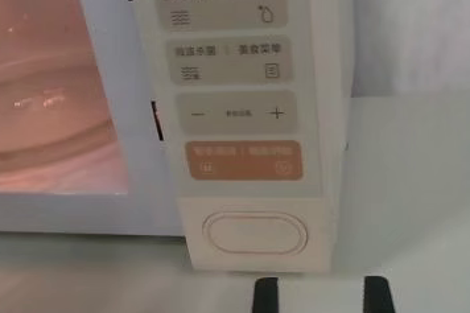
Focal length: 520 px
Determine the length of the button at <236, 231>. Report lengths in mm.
56 millimeters
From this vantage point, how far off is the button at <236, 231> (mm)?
281 millimeters
